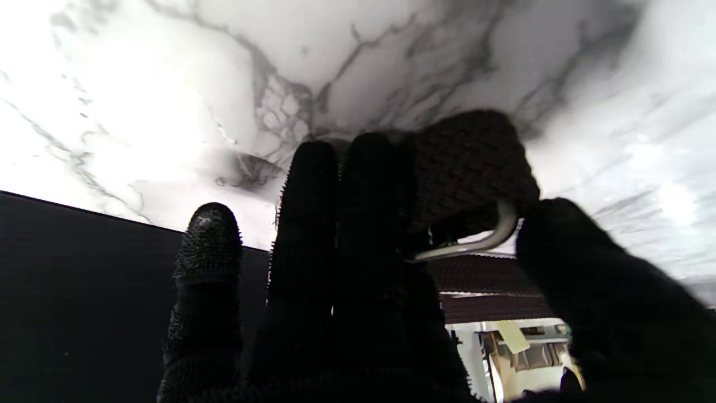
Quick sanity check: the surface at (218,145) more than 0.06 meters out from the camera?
Yes.

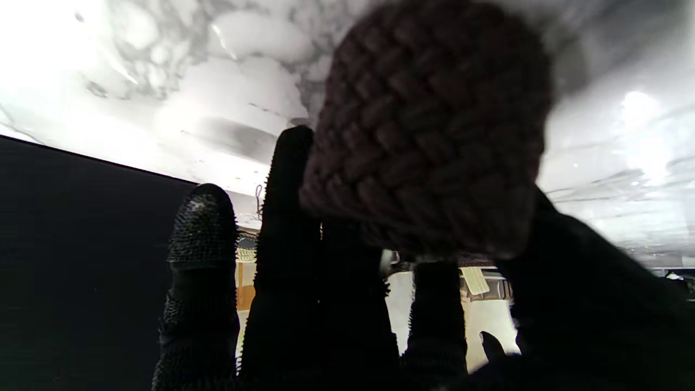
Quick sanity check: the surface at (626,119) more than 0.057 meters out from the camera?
Yes.

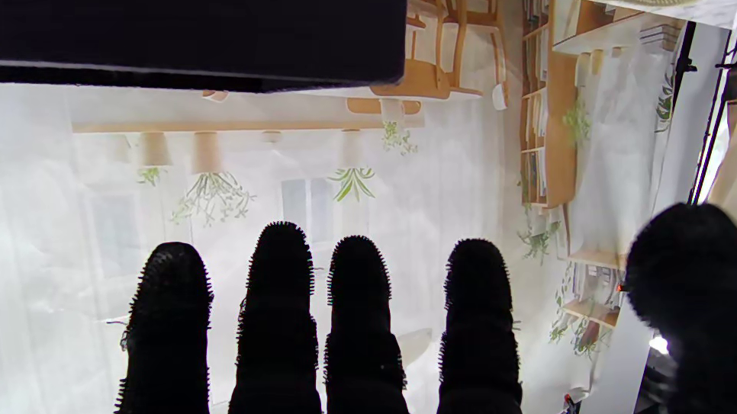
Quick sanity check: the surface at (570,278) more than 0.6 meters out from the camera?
Yes.

